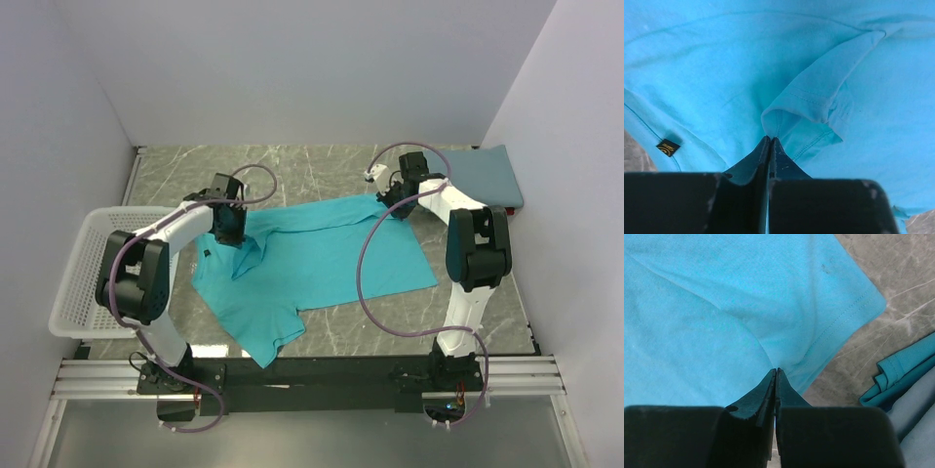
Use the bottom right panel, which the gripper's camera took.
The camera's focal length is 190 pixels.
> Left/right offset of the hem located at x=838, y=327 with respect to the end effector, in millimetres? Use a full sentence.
Centering the tool tip on the hem located at x=838, y=327 calls for a sideways translation of 52 millimetres right.
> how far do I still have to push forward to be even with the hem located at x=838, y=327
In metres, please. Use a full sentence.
Along where the gripper points, the separation between its tips and the hem located at x=838, y=327 is 0.040 metres.
